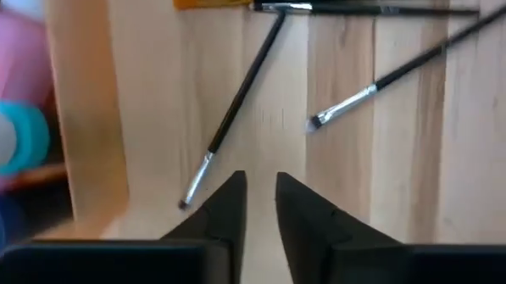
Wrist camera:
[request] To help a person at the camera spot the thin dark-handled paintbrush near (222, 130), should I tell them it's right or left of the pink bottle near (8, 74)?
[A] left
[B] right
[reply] B
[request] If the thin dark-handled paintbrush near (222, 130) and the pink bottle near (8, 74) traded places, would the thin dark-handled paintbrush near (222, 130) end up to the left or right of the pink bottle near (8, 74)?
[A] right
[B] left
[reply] B
